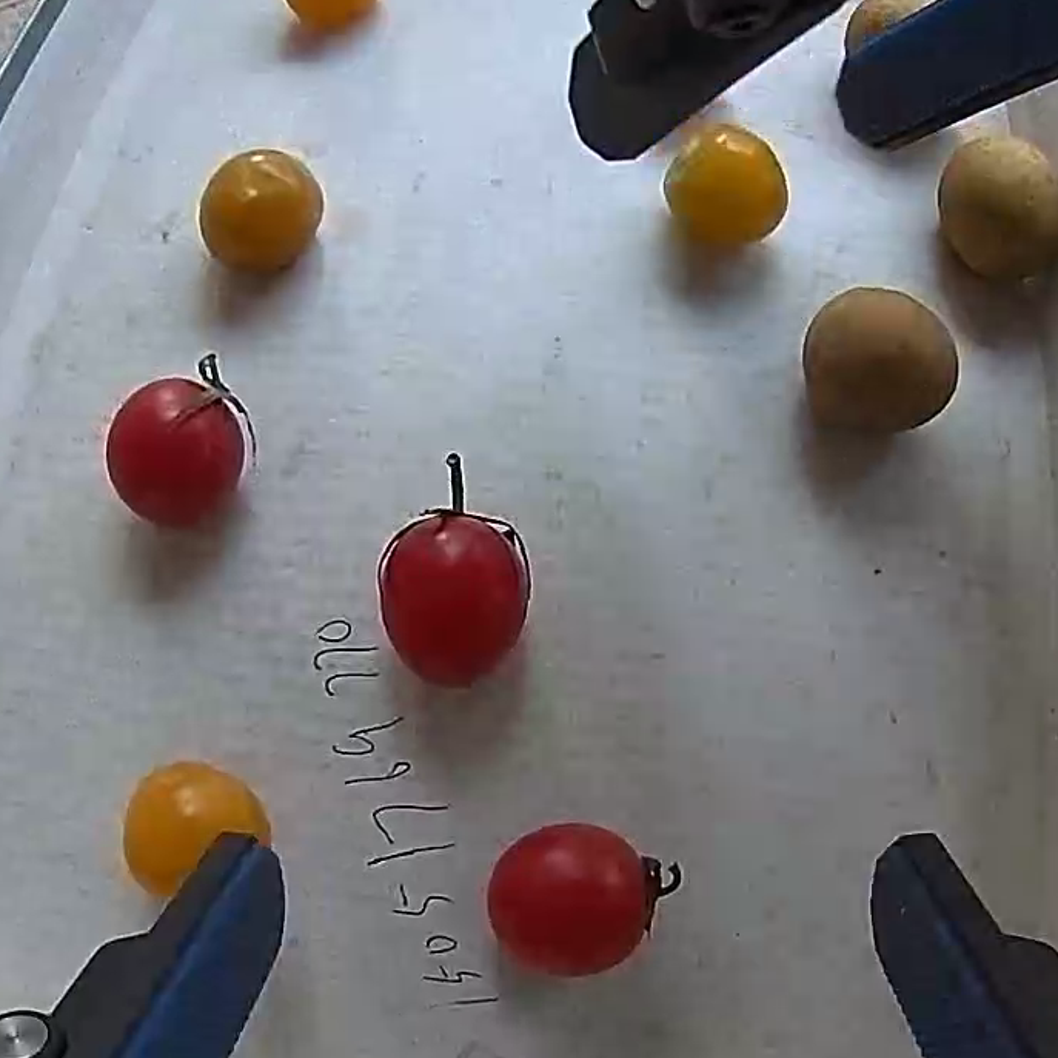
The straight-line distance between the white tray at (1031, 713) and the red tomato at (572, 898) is 8 centimeters.
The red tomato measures 2 centimeters across.
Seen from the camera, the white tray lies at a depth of 15 centimeters.
